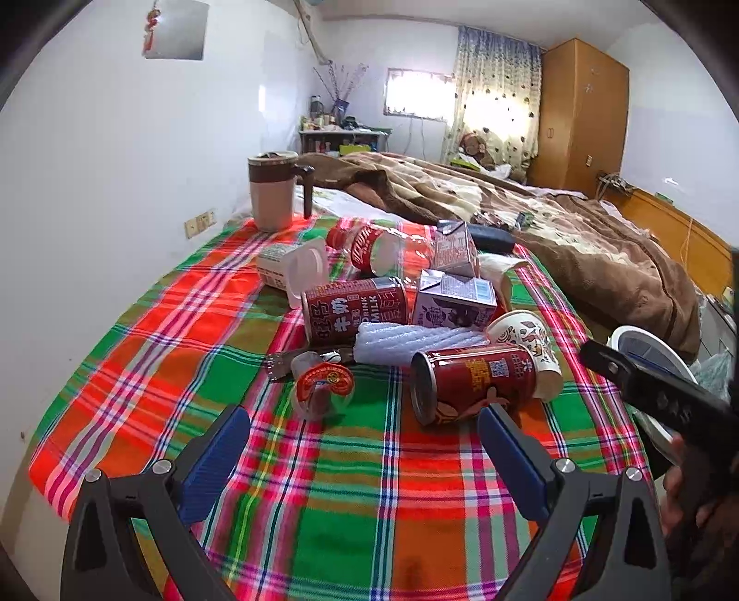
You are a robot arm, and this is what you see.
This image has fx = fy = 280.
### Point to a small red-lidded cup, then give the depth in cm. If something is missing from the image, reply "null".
column 324, row 383, 17.4 cm

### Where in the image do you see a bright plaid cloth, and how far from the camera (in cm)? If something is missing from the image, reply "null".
column 370, row 500, 14.1 cm

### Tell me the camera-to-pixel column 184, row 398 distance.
18.3 cm

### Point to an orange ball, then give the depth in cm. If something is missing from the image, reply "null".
null

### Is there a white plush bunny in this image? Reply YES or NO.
NO

